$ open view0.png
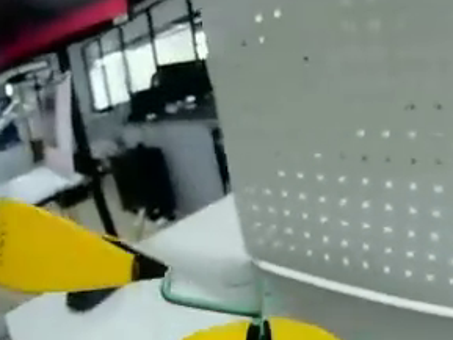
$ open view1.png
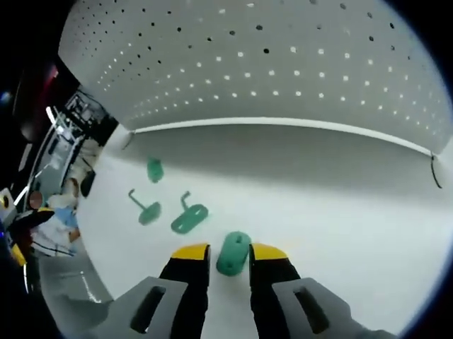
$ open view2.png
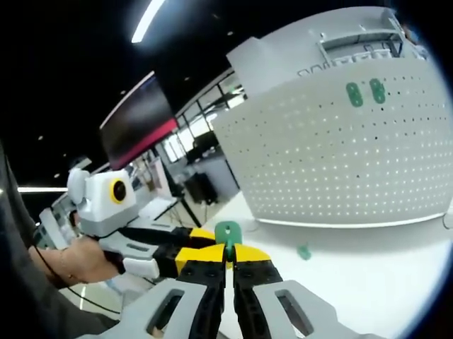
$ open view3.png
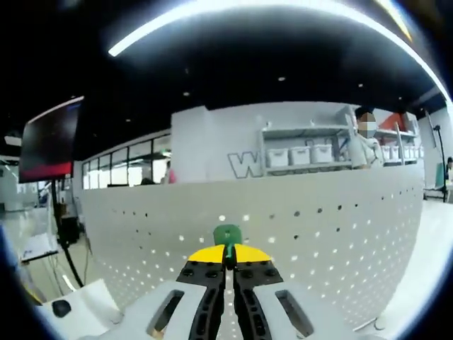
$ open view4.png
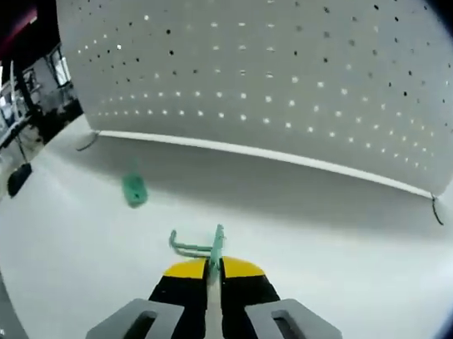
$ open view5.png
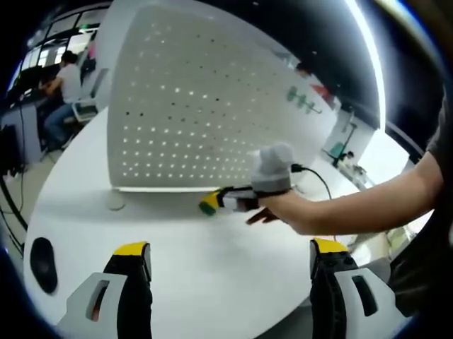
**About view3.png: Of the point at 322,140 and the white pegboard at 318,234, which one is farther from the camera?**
The point at 322,140.

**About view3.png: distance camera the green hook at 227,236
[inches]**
4.8 in.

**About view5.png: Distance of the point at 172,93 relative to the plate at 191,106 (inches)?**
1.7 in.

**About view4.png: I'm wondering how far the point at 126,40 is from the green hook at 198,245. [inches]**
9.7 in.

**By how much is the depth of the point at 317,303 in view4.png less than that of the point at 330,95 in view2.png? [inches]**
4.1 in.

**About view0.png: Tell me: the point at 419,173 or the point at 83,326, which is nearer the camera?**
The point at 419,173.

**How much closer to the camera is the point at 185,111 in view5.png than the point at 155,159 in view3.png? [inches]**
131.8 in.

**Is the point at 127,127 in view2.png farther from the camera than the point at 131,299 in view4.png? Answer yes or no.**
Yes.

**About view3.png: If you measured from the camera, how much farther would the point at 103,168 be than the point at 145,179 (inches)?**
72.7 in.

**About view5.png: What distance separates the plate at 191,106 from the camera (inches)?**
9.6 in.

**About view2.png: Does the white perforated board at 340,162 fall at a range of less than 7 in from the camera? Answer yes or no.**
No.

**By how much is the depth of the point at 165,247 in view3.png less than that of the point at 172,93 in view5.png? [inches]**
2.0 in.

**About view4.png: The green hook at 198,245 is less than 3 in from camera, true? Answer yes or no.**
No.

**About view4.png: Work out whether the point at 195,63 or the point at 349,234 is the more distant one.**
The point at 195,63.

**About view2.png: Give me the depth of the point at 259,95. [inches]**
11.3 in.

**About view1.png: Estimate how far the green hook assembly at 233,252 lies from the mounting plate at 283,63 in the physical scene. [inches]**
7.3 in.

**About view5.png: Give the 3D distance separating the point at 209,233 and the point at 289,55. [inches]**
127.8 in.

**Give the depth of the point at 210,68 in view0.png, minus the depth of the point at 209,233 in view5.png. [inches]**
4.7 in.

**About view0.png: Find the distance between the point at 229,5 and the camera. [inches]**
14.0 in.

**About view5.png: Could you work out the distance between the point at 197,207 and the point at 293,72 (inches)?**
15.8 in.

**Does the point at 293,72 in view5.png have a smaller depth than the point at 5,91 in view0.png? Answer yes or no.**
Yes.

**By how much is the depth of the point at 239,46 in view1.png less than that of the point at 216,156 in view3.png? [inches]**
105.6 in.

